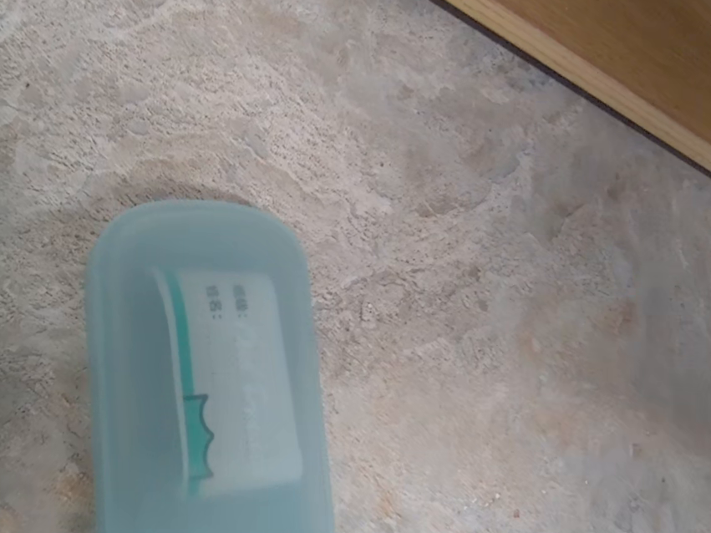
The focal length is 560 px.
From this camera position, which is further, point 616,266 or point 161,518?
point 616,266

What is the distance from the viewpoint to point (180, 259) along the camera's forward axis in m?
0.160

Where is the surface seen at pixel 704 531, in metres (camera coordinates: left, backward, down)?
(-0.159, -0.320, 0.121)

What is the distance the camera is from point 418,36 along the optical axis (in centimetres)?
27.0

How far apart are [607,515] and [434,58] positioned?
0.662ft

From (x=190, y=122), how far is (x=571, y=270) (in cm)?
19.4

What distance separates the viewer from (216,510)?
15.3 cm

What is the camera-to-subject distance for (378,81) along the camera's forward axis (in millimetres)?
250

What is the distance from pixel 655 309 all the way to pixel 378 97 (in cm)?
18.3

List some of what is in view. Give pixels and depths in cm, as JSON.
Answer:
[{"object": "teal case", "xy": [212, 473], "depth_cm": 15.4}]

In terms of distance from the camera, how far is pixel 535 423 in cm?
26.5

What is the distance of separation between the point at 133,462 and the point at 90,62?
121 millimetres

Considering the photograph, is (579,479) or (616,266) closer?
(579,479)

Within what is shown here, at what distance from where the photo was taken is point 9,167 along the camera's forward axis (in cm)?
14.9

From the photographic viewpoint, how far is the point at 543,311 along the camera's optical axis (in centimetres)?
28.3

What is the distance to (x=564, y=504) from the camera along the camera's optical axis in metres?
0.265

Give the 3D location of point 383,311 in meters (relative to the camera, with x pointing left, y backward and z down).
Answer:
(-0.008, -0.227, 0.017)
